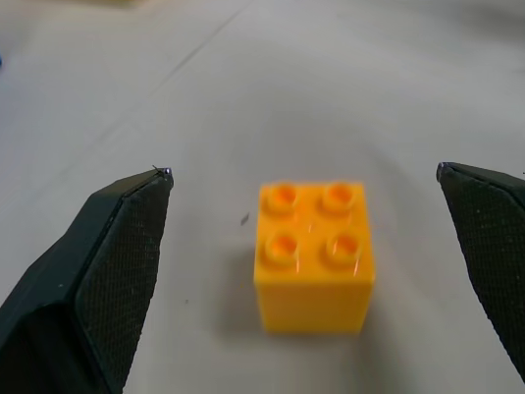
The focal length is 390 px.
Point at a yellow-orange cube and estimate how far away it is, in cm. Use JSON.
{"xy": [314, 260], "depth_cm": 10.2}
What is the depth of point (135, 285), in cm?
7.6
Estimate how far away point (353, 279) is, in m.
0.099
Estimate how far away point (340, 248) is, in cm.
10.5
